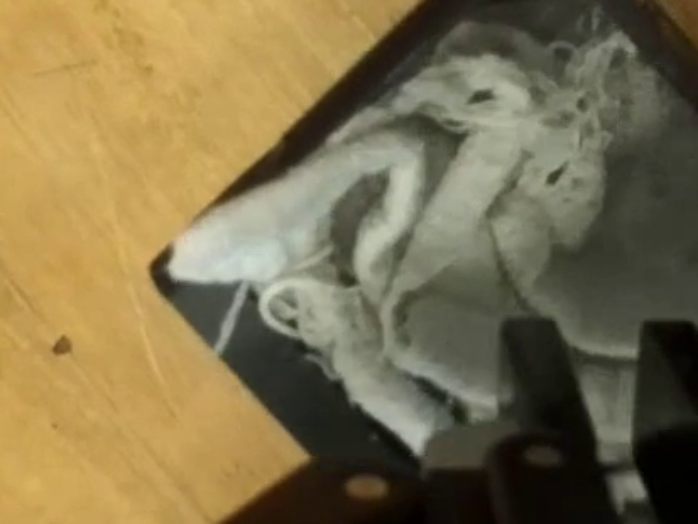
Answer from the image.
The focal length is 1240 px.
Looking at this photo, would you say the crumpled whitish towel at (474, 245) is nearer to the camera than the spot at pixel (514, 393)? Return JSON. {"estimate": false}
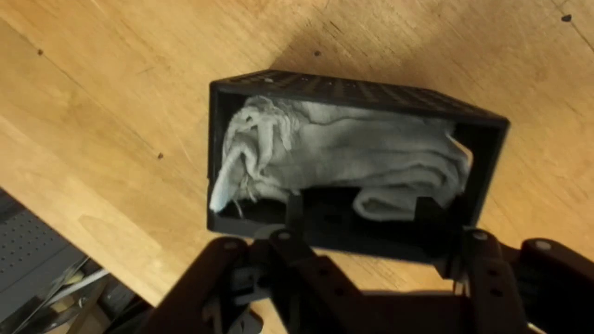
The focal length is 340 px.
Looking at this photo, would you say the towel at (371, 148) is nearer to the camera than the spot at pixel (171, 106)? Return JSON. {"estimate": true}
